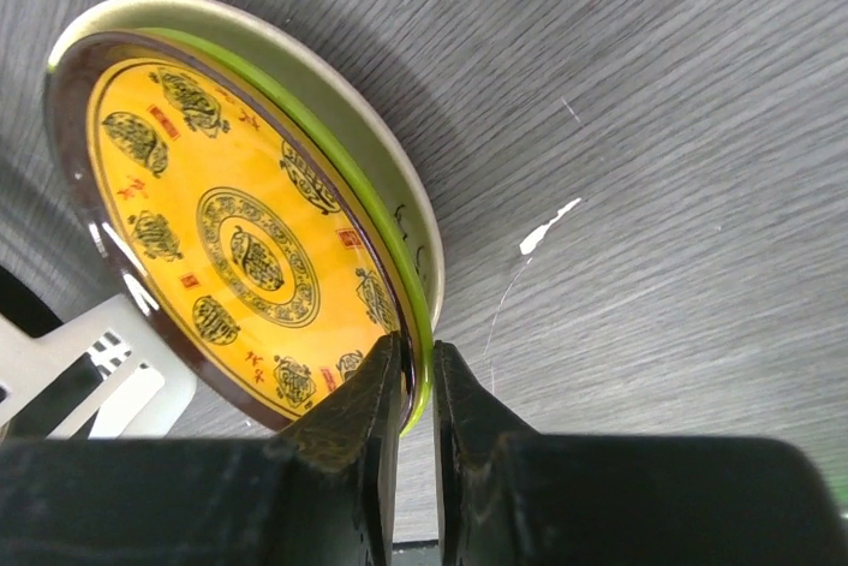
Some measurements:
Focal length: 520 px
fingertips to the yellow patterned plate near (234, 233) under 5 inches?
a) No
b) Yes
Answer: b
